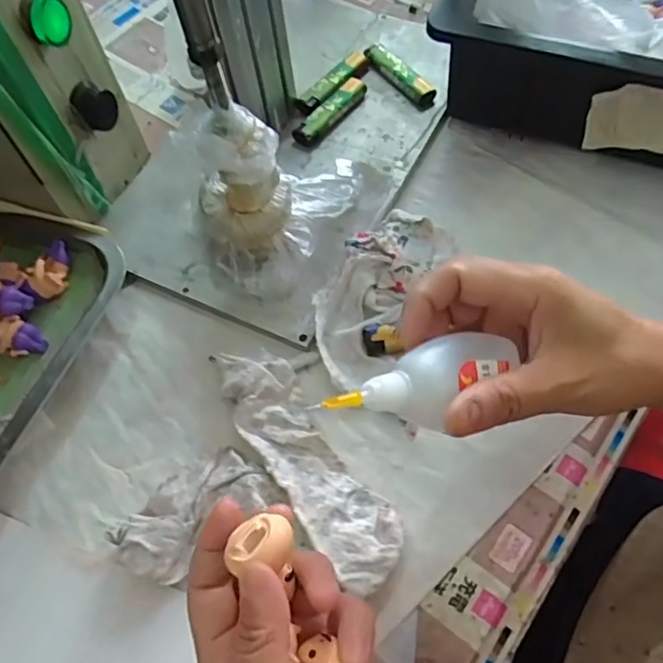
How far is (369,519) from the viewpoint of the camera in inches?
12.83

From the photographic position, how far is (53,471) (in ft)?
1.178

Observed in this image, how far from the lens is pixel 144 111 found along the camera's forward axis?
0.528 metres

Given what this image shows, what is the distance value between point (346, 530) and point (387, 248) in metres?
0.194

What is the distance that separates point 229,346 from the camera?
1.296 ft

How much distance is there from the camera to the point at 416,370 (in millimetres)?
249

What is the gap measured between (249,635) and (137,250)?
0.316 m

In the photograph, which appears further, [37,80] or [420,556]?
[37,80]

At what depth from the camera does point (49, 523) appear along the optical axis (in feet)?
1.121

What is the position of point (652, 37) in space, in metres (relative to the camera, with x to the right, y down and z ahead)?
(0.209, -0.191, 0.370)

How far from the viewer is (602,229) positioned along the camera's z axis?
1.348 feet

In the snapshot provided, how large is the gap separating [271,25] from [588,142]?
0.838 feet

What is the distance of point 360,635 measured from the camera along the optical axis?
23.9 cm

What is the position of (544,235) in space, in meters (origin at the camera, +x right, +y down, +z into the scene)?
(0.158, -0.071, 0.419)

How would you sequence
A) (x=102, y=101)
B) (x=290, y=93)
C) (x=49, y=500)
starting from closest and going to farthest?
(x=49, y=500), (x=102, y=101), (x=290, y=93)

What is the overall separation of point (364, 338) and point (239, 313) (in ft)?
0.300

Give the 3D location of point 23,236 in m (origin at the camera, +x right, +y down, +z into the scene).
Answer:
(-0.232, -0.071, 0.434)

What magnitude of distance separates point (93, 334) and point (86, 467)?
10.3 cm

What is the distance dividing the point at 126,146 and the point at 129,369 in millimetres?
191

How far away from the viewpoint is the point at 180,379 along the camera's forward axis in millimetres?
386

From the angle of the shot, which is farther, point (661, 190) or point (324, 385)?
point (661, 190)

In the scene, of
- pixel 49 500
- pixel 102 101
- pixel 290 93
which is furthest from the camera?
pixel 290 93
